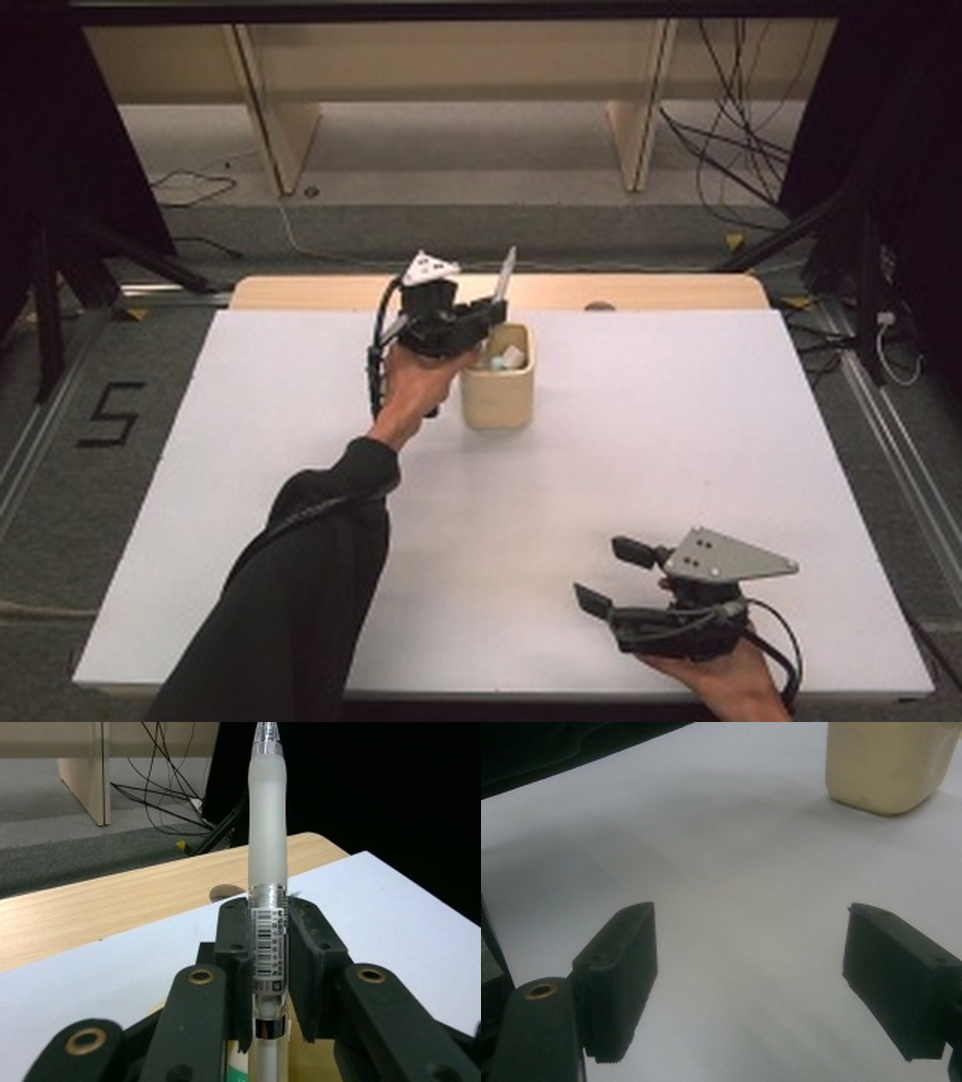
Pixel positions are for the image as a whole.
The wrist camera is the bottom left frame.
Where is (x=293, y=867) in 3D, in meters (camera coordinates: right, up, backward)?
(0.074, 0.049, -0.453)

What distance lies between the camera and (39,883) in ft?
3.99

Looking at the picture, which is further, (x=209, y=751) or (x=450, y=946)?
(x=209, y=751)

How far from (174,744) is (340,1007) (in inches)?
65.31

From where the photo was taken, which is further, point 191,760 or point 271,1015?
point 191,760

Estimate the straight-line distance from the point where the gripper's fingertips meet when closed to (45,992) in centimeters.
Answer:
18.4

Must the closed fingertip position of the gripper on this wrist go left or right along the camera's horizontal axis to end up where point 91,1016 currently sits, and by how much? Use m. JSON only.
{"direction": "left", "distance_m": 0.107}

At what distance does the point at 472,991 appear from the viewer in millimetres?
316

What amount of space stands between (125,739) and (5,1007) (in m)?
1.44

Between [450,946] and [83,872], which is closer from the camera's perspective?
[450,946]

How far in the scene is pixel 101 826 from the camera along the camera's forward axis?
5.187 feet

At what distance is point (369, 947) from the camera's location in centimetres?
33.0

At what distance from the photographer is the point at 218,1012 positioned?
0.06 metres

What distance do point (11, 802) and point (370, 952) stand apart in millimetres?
1836

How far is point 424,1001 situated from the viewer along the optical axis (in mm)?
292

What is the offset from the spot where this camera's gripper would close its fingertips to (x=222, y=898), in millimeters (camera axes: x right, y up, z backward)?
(-28, 12, -255)

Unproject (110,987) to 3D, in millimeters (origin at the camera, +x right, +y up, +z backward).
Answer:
(-93, -61, -233)

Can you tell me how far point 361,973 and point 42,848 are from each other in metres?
1.57

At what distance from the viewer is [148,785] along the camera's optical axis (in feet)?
6.50

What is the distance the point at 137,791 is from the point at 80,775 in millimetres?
404

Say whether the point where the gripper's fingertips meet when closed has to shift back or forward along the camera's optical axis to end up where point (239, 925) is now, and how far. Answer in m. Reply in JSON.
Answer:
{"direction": "back", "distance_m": 0.021}

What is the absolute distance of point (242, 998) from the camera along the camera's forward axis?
7.9cm

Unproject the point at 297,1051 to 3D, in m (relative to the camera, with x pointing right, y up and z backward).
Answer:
(0.026, -0.069, -0.151)

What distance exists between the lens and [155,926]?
0.28 meters

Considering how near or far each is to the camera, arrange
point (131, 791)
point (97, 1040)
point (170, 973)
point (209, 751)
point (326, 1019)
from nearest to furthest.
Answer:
point (97, 1040) < point (326, 1019) < point (170, 973) < point (209, 751) < point (131, 791)

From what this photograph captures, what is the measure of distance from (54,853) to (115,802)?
55.7cm

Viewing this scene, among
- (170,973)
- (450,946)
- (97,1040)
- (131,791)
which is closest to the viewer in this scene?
(97,1040)
